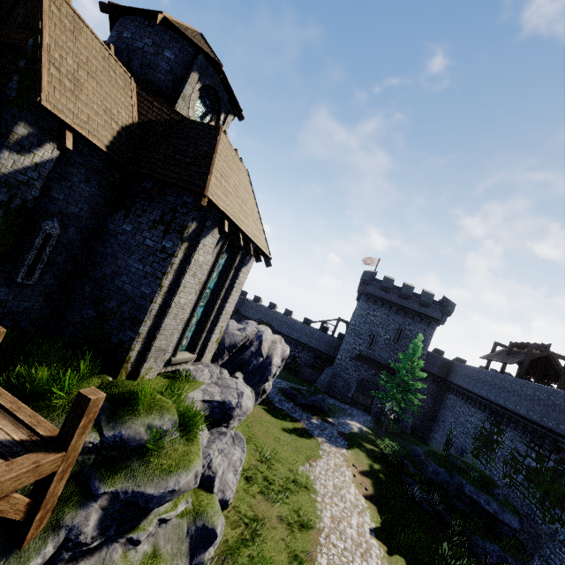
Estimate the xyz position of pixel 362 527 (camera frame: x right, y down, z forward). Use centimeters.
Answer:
(373, 1143, 1318)

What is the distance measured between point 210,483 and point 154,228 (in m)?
7.90

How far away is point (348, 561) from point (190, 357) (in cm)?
991

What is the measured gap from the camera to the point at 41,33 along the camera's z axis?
657 cm

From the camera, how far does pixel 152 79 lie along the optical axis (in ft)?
34.8

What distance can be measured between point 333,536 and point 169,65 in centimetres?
1997

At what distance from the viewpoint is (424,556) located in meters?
12.8

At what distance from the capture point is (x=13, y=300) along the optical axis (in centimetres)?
765

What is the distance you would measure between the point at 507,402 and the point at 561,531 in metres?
10.3

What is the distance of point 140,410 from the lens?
281 inches

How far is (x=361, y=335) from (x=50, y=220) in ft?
116

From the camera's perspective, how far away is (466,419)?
28.9 m

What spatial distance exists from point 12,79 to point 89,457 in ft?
28.5

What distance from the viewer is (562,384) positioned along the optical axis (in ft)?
76.7

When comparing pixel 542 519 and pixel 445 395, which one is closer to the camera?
pixel 542 519

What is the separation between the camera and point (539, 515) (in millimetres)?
16859

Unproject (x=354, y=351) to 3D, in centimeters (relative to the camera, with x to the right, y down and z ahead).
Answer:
(951, 916, 3734)

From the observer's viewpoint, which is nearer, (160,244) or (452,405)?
(160,244)

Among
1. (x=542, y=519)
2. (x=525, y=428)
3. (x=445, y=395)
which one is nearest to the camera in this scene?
(x=542, y=519)

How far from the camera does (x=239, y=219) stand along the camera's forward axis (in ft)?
34.4

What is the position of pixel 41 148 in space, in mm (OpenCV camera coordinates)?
(-5799, -3212, 6785)

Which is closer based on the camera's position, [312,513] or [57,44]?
[57,44]

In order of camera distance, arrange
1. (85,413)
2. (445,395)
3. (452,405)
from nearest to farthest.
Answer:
(85,413) → (452,405) → (445,395)
